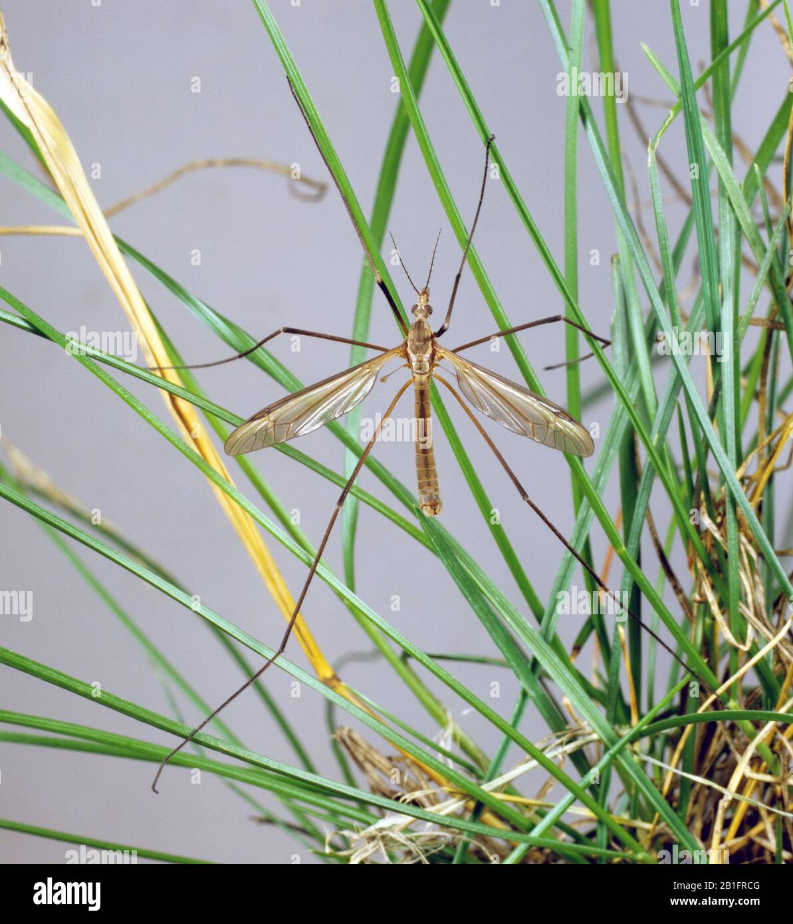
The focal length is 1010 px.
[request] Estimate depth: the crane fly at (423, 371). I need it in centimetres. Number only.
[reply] 9.8
